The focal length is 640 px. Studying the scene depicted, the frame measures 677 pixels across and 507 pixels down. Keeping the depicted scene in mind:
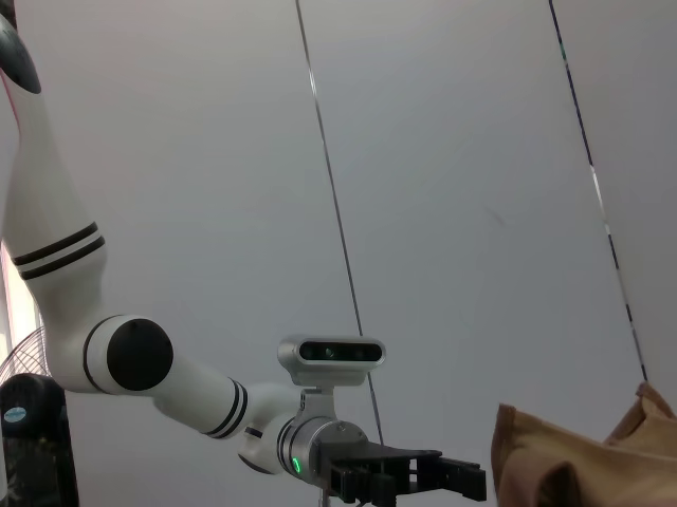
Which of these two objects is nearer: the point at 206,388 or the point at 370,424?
the point at 206,388

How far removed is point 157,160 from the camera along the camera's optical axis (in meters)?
0.866

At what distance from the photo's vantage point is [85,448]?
0.800 meters

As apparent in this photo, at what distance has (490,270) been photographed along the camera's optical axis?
933 mm

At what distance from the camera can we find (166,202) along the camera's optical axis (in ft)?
2.822

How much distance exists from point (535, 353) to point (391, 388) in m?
0.218

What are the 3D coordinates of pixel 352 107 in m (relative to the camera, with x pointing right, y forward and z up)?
(0.010, 0.934, 0.216)

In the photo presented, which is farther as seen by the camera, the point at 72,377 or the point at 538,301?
the point at 538,301

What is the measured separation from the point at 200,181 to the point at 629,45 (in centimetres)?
60.3

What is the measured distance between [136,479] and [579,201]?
72.7 centimetres

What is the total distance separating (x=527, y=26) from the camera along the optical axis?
997 millimetres

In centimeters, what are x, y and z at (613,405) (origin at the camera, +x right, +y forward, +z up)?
(38.7, 93.6, -21.8)

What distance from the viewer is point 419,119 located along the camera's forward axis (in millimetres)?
948

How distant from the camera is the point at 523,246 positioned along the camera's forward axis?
94.6cm

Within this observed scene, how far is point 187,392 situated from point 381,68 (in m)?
0.590

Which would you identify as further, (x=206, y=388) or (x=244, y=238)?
(x=244, y=238)

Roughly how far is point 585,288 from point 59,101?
77.8 centimetres

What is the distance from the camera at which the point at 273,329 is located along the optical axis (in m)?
0.864

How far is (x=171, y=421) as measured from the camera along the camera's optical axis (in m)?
0.821

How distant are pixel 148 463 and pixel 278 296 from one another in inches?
10.43

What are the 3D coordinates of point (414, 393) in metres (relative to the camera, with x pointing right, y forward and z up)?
(0.095, 0.892, -0.193)
